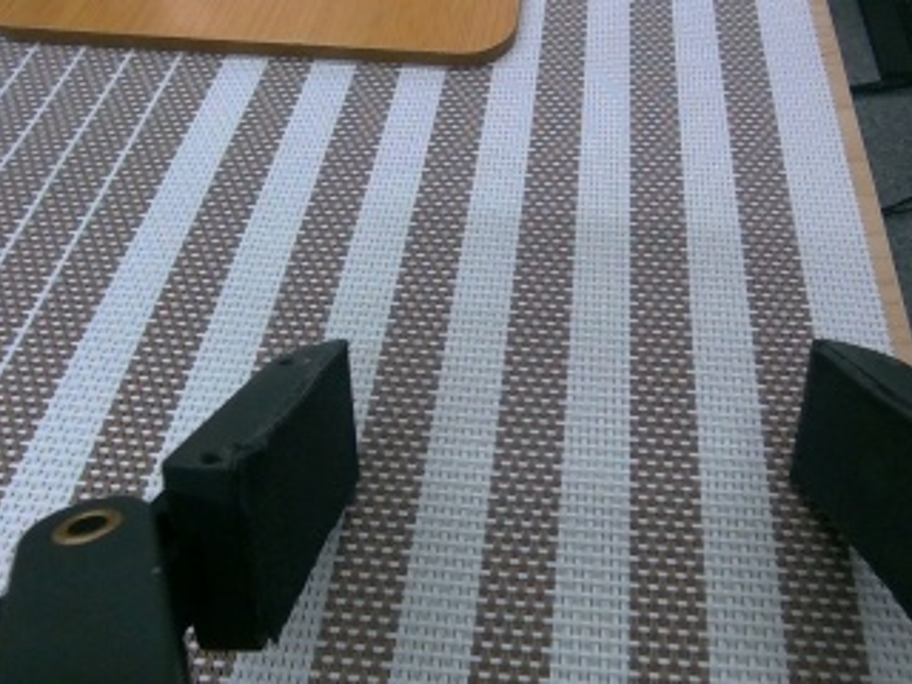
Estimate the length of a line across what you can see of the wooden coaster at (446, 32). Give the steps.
True size ≈ 13.2 cm
Opposite edges: (1, 31), (514, 31)
Apparent size = 514 - 1 = 513 px
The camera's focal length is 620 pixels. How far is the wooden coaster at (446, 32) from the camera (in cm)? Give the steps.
Depth = focal length * true size / apparent size = 620 * 13.2 / 513 = 16.0 cm
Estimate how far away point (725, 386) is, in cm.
11.1
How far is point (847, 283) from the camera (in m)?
0.121
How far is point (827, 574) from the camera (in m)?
0.095
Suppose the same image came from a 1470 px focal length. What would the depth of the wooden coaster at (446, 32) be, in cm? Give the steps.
Depth = focal length * true size / apparent size = 1470 * 13.2 / 513 = 37.8 cm
